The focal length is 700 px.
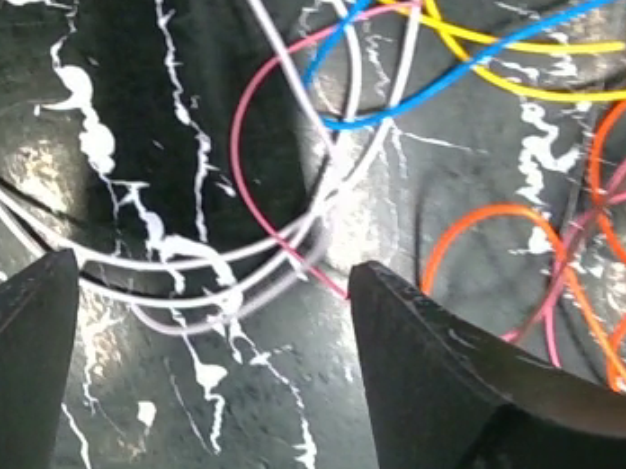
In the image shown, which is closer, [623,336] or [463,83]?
[463,83]

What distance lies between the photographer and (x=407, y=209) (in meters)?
0.19

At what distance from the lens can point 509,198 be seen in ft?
0.64

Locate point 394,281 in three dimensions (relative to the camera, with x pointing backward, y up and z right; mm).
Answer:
(-131, -8, 14)

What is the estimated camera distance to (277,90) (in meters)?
0.18

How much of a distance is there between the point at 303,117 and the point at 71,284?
0.07 m

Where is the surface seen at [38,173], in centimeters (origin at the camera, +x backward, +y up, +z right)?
(-17.3, 1.6, -7.0)

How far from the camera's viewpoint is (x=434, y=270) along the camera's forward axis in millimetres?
198

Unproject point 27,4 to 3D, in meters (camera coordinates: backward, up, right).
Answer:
(-0.161, 0.056, -0.069)

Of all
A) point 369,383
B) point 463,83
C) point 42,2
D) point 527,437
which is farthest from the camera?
point 463,83

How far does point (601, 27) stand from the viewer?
186 mm

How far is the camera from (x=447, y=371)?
91 millimetres

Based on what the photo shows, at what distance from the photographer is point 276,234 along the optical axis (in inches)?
7.39

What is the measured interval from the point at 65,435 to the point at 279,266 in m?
0.08

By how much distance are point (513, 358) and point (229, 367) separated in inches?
4.46

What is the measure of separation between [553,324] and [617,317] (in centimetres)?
1.9

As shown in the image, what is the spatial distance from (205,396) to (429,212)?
80 mm

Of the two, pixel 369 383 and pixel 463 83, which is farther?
pixel 463 83

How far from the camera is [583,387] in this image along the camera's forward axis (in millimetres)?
87

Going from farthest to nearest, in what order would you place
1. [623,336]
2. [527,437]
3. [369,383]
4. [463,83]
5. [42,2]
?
[623,336] > [463,83] > [42,2] > [369,383] > [527,437]

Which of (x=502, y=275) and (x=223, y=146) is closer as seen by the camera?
(x=223, y=146)

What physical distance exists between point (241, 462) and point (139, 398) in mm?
36

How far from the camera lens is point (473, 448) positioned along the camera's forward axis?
82 millimetres
